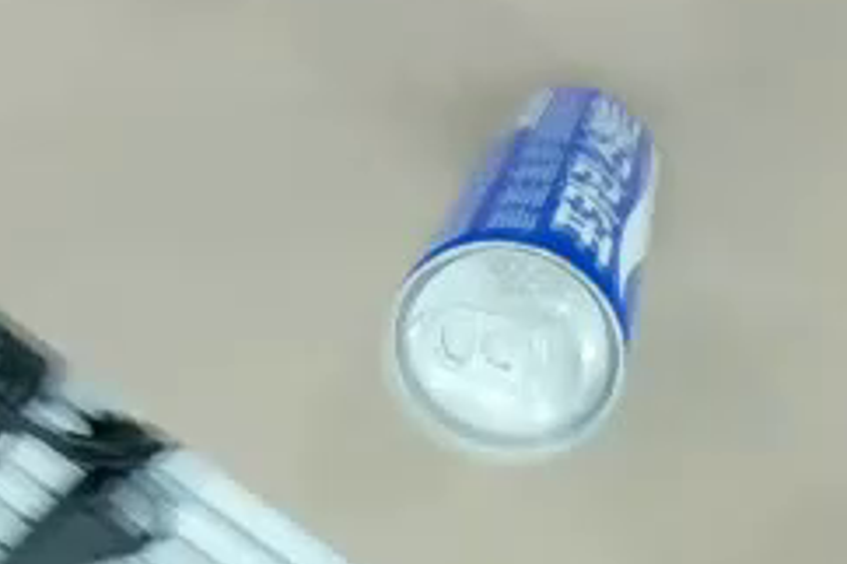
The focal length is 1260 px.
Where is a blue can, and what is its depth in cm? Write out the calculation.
Location: (526, 282)
Edge pixels: (453, 212), (634, 332)
Span in pixels = √((634 - 453)² + (332 - 212)²) = 217 px
True span ≈ 4.7 cm
Distance from the camera = focal length × true span / span in pixels = 1260 × 4.7 / 217 = 27.3 cm
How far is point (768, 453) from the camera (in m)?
0.413
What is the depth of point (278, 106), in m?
0.398
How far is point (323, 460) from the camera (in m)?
0.457
